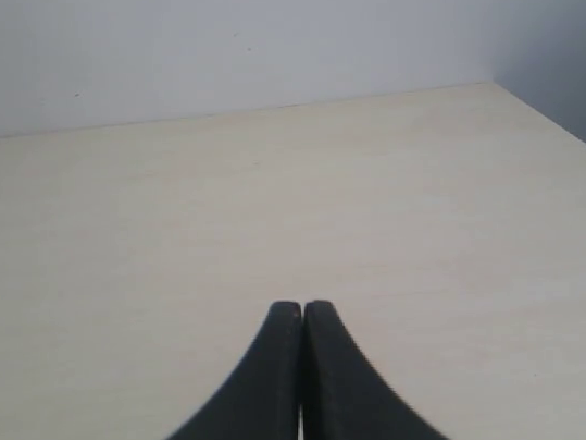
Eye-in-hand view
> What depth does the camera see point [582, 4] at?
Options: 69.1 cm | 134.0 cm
69.1 cm
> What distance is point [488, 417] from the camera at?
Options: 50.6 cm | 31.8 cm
31.8 cm
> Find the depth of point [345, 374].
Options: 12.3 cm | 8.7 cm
8.7 cm
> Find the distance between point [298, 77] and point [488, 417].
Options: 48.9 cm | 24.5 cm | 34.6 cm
48.9 cm
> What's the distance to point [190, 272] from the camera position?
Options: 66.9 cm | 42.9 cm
42.9 cm
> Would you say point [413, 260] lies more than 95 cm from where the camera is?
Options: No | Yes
No
